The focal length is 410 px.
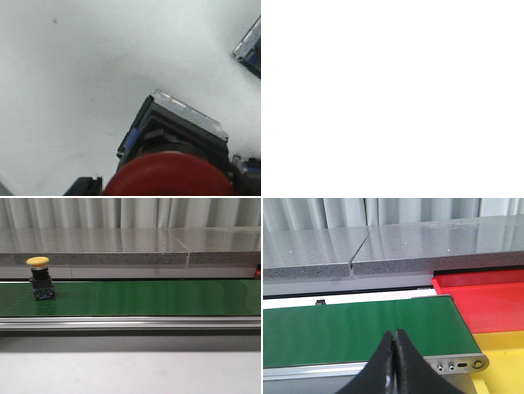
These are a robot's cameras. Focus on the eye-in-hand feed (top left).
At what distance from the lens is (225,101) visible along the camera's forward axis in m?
0.221

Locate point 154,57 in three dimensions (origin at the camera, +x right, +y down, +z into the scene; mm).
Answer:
(13, -21, 217)

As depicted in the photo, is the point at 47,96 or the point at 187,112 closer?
the point at 187,112

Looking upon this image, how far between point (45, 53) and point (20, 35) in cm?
1.5

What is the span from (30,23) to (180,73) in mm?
81

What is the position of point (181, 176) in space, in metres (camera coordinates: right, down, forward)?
(0.013, 0.021, 0.106)

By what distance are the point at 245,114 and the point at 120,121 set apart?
70mm

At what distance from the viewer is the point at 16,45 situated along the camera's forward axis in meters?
0.216

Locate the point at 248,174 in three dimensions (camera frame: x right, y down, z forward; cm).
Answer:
(5.9, 3.8, 20.1)

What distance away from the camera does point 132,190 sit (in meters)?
0.107

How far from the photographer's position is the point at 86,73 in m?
0.219

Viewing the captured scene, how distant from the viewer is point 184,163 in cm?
10.8

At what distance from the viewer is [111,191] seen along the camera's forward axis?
11.0 centimetres

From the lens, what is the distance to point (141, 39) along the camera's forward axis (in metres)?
0.215

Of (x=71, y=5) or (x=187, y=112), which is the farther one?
(x=71, y=5)

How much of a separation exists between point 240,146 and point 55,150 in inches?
4.07

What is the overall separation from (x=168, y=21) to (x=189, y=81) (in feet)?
0.111

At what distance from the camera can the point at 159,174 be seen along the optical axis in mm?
106

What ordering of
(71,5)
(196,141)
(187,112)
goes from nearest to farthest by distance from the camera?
(196,141), (187,112), (71,5)

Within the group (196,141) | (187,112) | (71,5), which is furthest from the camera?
(71,5)

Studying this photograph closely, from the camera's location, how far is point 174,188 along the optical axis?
10.5cm

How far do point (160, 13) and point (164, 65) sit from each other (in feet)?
0.088
